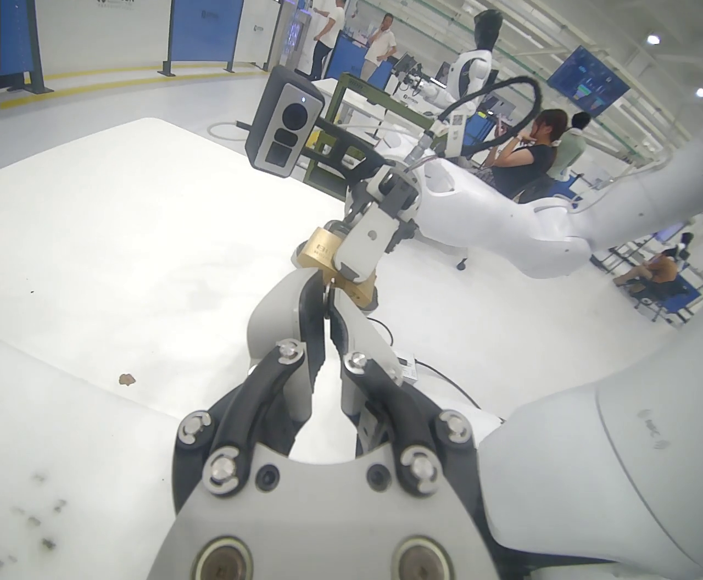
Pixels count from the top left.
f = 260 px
> Figure out whether the brass padlock at pixel (x=319, y=249) or pixel (x=270, y=48) is nearer the camera.
the brass padlock at pixel (x=319, y=249)
> what's the real distance the brass padlock at pixel (x=319, y=249) to pixel (x=435, y=272)
~1983 mm
> Pixel (x=279, y=356) is how far from the camera?
~89 mm
> Where along the depth axis is pixel (x=62, y=447), counting from the camera?
~186 mm
> i need the depth for pixel (x=592, y=47)
~3319 mm
> Let me know the depth of pixel (x=435, y=272).
~1958 mm
